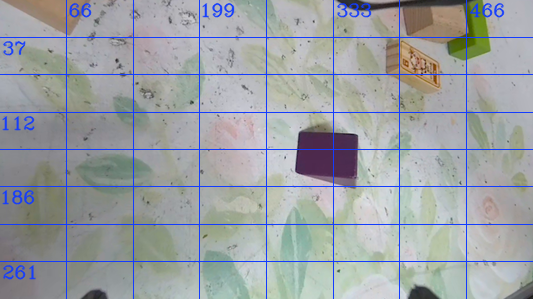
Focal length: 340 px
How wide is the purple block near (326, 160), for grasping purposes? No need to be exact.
4cm

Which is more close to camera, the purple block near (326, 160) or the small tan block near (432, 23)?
the purple block

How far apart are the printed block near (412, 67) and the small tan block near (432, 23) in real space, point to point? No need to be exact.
5cm

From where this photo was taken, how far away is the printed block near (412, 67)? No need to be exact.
32cm

